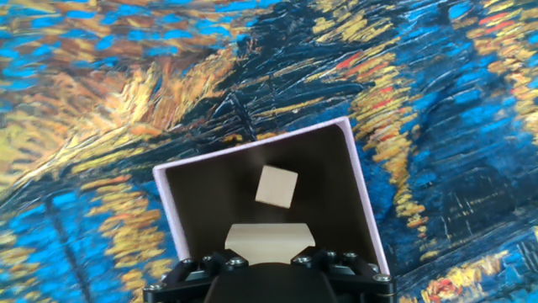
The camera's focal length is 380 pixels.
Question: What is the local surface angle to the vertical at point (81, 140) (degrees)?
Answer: 90

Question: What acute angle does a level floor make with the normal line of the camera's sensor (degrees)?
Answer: 87

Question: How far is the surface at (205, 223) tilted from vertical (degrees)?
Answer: 66

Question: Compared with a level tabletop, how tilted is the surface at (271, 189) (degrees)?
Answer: 3

